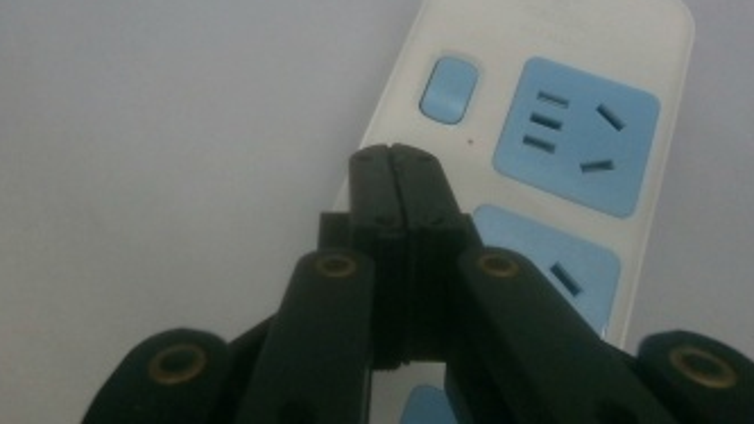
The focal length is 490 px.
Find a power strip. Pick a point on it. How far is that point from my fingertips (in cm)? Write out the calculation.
Where the fingertips would meet: at (384, 180), depth ~ 11.2 cm
Power strip: at (535, 87), depth ~ 12.6 cm
Ahead = object depth - fingertip depth = 12.6 - 11.2 = 1.4 cm
Right of the fingertips ~ 4.0 cm
Down from the fingertips ~ -2.3 cm
Straight-line distance = sqrt(ahead**2 + right**2 + down**2) = sqrt(1.4**2 + 4.0**2 + (-2.3)**2) = 4.8 cm
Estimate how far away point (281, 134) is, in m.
0.158
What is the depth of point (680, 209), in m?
0.144
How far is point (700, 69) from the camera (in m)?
0.158
